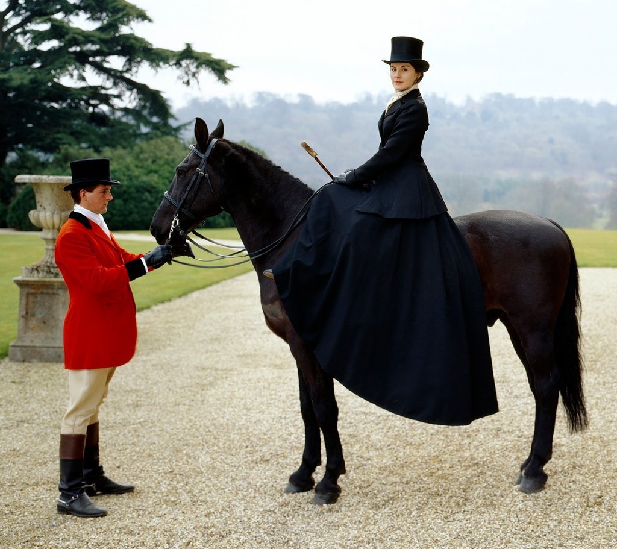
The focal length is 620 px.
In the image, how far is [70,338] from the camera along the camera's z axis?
347cm

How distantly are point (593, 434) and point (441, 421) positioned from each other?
208 centimetres

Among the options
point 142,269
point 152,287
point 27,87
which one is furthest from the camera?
point 27,87

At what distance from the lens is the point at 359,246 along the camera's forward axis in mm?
3283

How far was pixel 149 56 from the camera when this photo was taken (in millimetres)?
26656

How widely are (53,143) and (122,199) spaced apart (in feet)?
16.2

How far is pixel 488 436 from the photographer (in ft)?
15.5

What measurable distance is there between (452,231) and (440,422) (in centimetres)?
104

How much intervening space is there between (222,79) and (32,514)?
24.9 metres

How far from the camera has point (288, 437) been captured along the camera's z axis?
4.81m

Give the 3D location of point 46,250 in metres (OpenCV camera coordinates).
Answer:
(-3.04, -0.27, 7.22)

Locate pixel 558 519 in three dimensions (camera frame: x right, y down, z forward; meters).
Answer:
(1.35, 1.32, 3.35)

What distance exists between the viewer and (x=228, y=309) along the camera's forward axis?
10.7 meters

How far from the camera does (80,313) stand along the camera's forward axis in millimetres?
3484

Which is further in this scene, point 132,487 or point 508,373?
point 508,373

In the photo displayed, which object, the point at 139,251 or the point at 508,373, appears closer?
the point at 508,373

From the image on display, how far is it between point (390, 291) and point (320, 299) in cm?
37

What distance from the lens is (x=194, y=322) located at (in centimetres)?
951

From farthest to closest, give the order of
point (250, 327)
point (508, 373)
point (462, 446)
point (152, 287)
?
1. point (152, 287)
2. point (250, 327)
3. point (508, 373)
4. point (462, 446)

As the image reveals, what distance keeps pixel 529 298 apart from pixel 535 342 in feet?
0.87

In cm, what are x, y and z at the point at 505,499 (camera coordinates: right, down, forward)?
(114, 130, 360)

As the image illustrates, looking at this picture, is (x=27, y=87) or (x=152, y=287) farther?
(x=27, y=87)

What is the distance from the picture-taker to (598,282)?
509 inches
